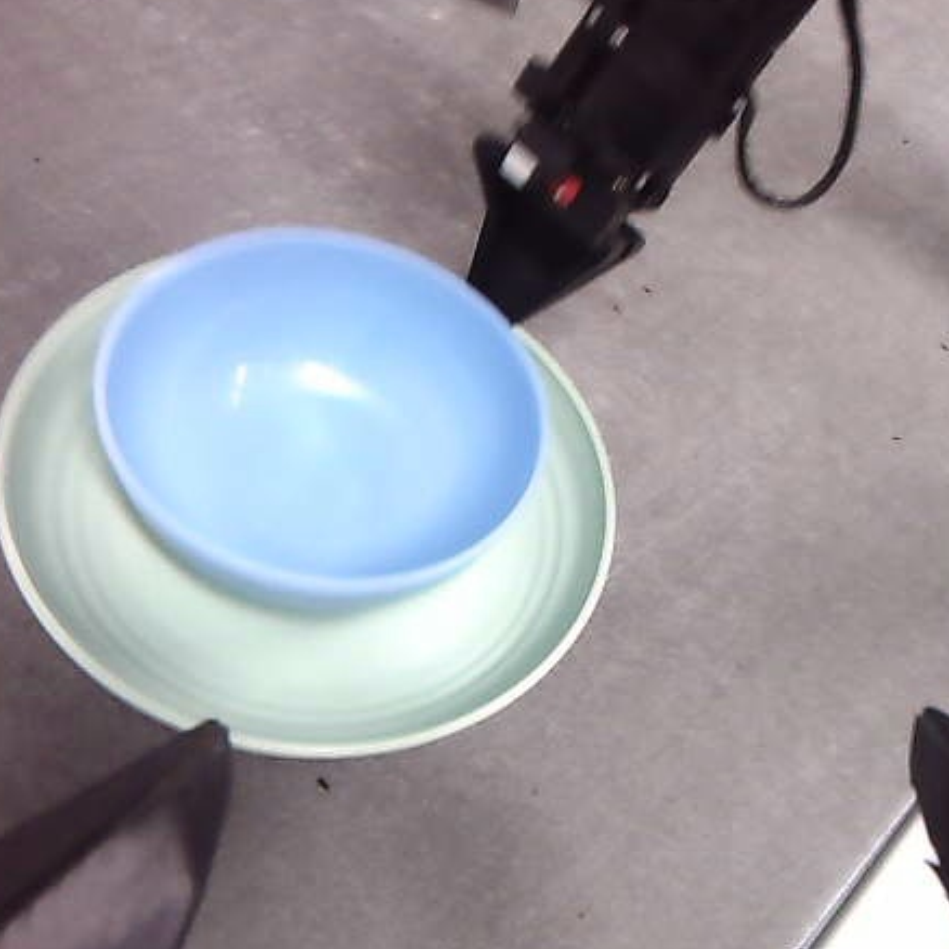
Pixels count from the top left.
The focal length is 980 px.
The 3D distance between the bowl located at (310,408) and the plate located at (410,659) comes to 9.0 cm.
The true width of the bowl located at (310,408) is 12.8 cm.
